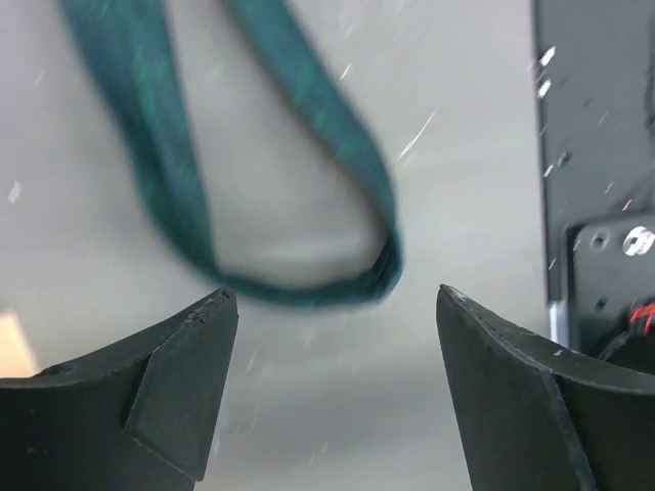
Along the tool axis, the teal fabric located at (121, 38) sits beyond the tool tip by 11.4 cm.
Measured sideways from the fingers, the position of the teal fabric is 10.3 cm to the left.
